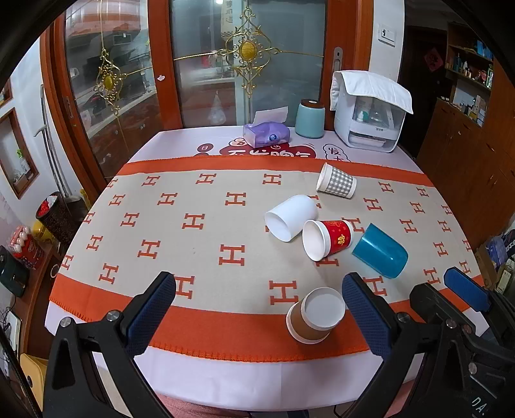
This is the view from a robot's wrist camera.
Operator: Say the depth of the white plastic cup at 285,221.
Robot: Around 33.3 cm.
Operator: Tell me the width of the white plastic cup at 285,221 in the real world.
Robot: Around 6.1 cm.
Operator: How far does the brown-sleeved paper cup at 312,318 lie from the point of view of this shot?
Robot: Around 20.1 cm.
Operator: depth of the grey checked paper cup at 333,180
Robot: Around 41.9 cm.
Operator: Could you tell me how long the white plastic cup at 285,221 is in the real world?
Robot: Around 10.2 cm.
